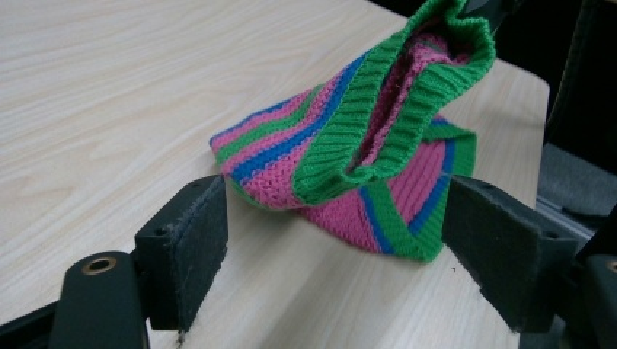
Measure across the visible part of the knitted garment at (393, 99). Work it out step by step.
Real size: about 12.4 cm
Edges: (243, 195), (491, 38)
Apparent size = sqrt((491 - 243)^2 + (195 - 38)^2) = 294 px
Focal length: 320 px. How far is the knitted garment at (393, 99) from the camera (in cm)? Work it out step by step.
Distance from the camera = focal length * real size / apparent size = 320 * 12.4 / 294 = 13.5 cm
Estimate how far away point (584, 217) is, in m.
1.22
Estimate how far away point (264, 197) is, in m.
0.14
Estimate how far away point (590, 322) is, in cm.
6.0
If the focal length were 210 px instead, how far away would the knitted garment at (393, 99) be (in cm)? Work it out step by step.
Distance from the camera = focal length * real size / apparent size = 210 * 12.4 / 294 = 8.9 cm
